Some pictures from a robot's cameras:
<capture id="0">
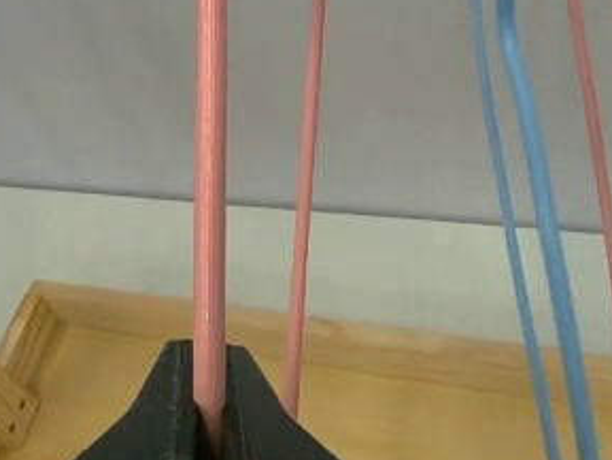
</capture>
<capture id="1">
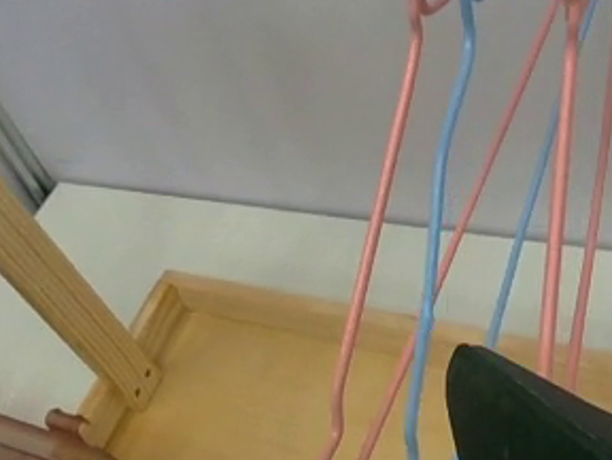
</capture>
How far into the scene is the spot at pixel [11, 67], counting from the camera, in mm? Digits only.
922

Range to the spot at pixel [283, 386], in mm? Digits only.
771

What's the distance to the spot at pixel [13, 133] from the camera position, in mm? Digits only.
1024

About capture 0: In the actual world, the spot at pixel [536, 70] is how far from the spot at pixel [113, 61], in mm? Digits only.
328

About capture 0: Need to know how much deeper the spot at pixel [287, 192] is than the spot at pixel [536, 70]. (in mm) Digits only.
182

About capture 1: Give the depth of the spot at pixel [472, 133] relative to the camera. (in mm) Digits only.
744

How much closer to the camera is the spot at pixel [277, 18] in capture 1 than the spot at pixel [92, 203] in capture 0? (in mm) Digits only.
116

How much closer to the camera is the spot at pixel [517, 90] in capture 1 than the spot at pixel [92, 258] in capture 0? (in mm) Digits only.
129

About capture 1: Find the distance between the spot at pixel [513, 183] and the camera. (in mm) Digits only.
775

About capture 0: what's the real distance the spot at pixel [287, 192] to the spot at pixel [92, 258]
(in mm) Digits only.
200

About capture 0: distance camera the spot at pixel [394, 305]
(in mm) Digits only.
703

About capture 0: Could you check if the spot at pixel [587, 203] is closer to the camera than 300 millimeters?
No

